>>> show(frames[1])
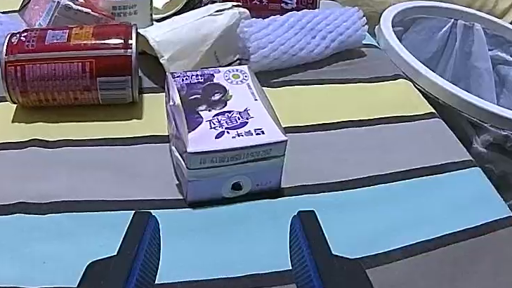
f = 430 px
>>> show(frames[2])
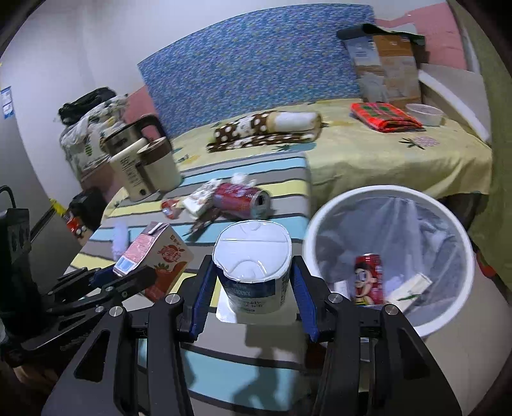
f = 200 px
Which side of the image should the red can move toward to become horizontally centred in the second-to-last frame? right
